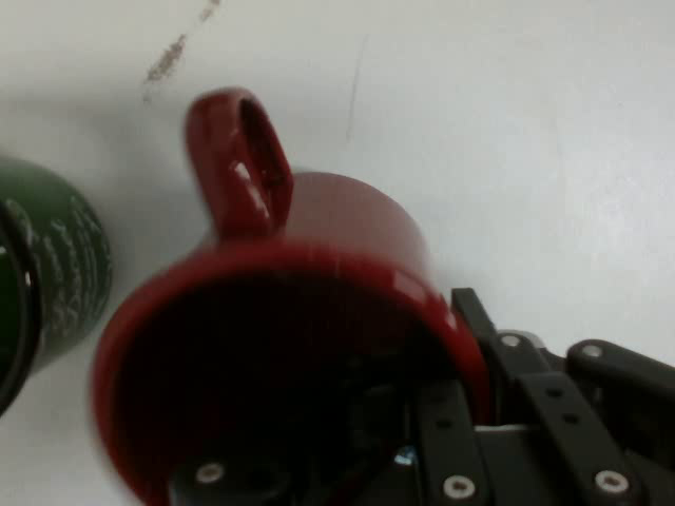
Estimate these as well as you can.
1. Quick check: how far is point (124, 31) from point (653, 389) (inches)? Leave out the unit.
8
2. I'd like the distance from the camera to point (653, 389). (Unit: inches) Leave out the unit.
5
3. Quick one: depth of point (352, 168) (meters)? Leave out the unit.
0.25
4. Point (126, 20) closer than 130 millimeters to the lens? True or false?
false
